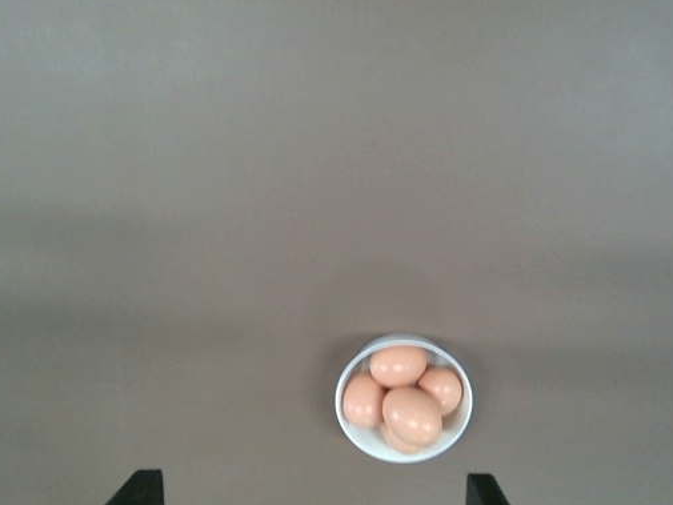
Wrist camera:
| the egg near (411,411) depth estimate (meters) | 0.421 |
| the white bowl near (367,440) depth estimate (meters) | 0.464 |
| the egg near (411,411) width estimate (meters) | 0.047 |
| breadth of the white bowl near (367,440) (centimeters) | 11.6 |
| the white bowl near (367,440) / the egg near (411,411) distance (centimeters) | 6.6 |
